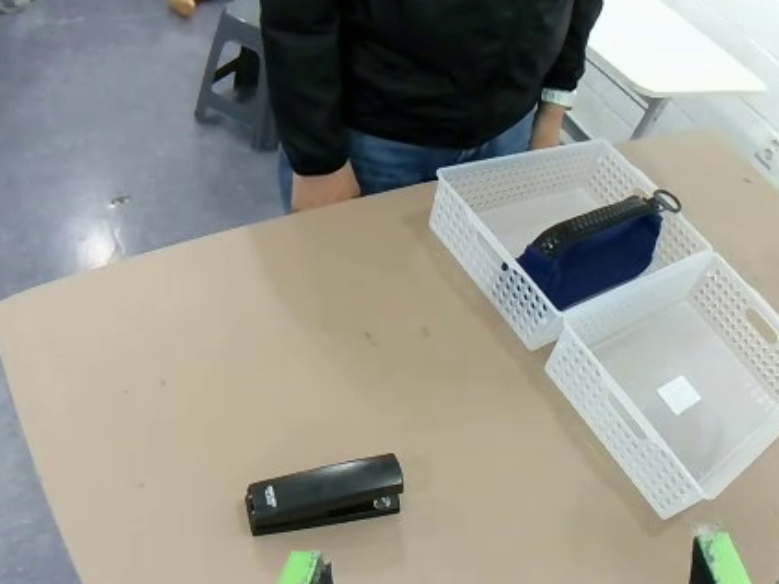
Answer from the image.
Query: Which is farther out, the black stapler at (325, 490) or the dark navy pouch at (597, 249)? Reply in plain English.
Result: The dark navy pouch is the farther one.
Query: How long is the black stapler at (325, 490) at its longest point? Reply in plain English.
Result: Around 0.117 m, longest side.
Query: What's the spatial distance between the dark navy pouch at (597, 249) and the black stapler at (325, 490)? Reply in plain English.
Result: It's about 0.401 m.
